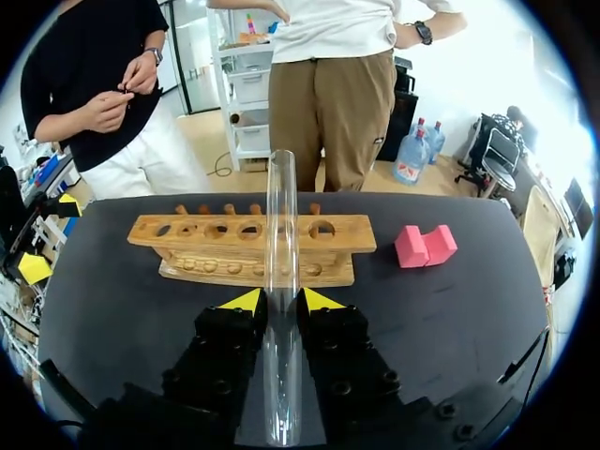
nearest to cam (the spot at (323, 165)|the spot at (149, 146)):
spot at (149, 146)
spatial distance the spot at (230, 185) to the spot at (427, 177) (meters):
1.73
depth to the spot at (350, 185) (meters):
0.65
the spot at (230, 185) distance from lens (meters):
1.50
